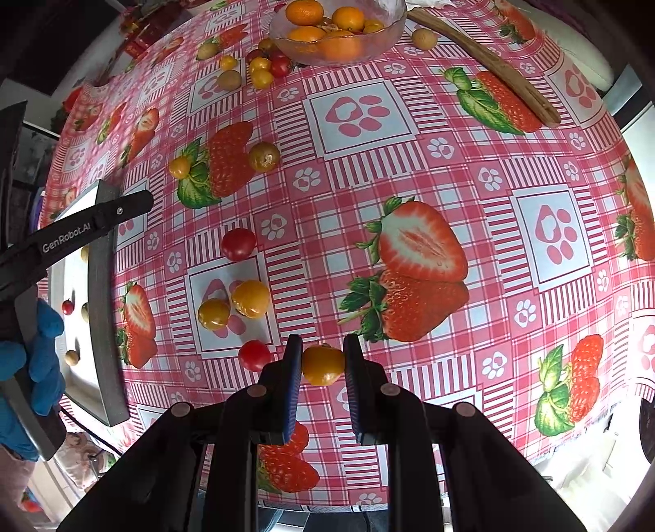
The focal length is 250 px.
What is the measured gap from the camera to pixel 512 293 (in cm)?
13.0

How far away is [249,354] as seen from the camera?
15.2cm

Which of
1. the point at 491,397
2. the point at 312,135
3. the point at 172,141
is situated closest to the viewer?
the point at 491,397

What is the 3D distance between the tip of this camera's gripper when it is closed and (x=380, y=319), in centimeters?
4.2

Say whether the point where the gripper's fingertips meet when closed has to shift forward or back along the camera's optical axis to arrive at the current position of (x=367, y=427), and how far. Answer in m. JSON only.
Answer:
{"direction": "back", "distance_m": 0.066}

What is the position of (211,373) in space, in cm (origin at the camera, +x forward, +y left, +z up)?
(17.6, 8.6, -7.5)

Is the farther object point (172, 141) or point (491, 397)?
point (172, 141)

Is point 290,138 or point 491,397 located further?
point 290,138

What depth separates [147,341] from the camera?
0.196 m

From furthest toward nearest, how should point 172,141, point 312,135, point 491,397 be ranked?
point 172,141, point 312,135, point 491,397

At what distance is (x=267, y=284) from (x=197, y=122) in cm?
19.1

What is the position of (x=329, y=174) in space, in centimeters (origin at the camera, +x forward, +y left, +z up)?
(16.3, -0.5, 7.2)

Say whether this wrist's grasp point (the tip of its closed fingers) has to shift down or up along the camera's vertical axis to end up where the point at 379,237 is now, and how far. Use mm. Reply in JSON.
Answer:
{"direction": "up", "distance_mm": 62}

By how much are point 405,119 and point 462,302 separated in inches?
5.31

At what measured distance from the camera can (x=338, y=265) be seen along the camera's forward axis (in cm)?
15.8

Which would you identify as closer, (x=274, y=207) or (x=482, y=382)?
(x=482, y=382)

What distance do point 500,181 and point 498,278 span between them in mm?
69

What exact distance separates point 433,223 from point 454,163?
0.049m

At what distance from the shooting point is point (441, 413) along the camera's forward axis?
0.066 m

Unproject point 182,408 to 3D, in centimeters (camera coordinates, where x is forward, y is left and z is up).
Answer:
(6.2, 4.3, -4.0)

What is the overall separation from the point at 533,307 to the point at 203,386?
10.03 inches

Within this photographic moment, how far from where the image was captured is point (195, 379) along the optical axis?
0.180 metres

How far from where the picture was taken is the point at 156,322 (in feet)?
0.634

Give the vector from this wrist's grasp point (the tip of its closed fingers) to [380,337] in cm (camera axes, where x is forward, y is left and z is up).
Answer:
(2.0, -3.5, 0.1)

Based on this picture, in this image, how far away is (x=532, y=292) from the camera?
125 millimetres

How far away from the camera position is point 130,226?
211 millimetres

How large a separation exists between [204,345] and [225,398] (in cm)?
4.5
